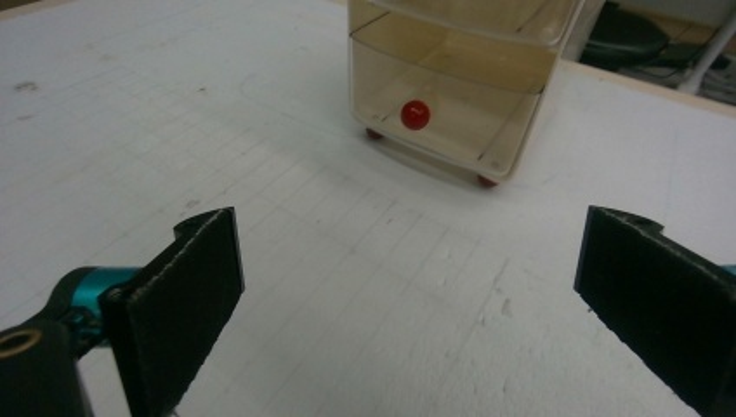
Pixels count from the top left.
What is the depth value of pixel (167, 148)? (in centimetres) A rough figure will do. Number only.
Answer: 28
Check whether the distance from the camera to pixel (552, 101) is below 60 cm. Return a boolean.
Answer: true
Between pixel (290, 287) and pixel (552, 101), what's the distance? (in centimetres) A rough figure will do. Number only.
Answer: 28
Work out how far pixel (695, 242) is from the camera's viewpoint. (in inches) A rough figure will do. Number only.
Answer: 9
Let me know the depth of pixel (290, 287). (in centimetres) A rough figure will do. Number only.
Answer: 20
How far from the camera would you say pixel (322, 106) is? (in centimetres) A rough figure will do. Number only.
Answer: 32
